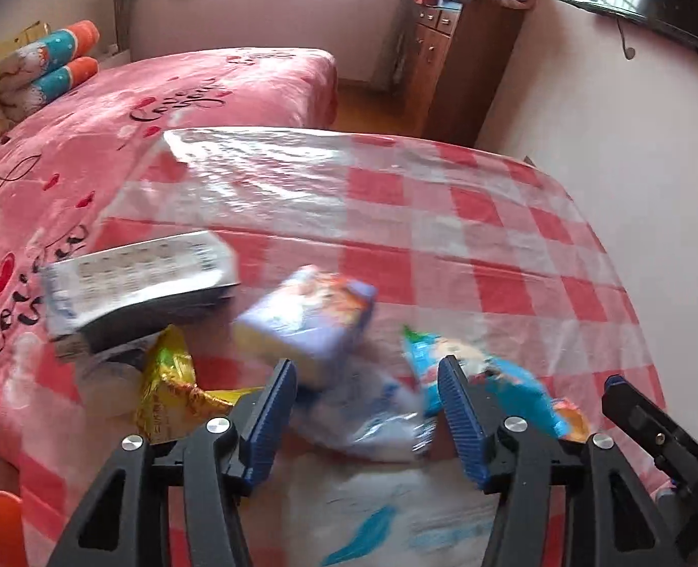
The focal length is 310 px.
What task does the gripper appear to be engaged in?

It appears to be picking up or sorting small packaged items on a table.

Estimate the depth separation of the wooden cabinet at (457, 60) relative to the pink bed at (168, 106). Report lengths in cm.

48.6 centimeters

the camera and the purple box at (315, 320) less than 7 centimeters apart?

Nope

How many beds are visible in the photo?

There is one bed visible.

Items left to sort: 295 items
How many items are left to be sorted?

There are 295 items left to be sorted.

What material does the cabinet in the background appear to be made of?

The cabinet appears to be made of wood.

